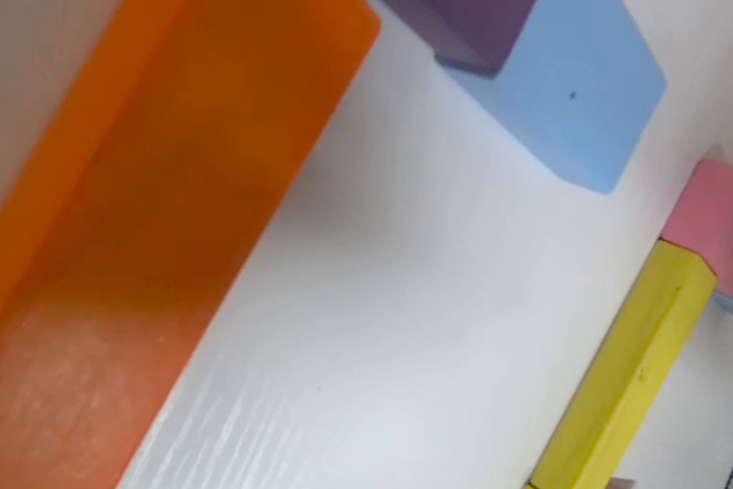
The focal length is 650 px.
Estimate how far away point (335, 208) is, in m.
0.116
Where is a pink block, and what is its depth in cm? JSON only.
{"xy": [720, 223], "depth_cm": 20.7}
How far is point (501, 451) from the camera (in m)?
0.198
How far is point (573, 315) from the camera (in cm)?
19.6
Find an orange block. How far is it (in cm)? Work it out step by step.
Location: (233, 47)
Opposite edges: (6, 202), (210, 320)
Size in pixels = sqrt((210 - 6)^2 + (320 - 202)^2) = 236 px
Real size ≈ 3.0 cm
Distance from the camera = focal length * real size / size in pixels = 650 * 3.0 / 236 = 8.3 cm
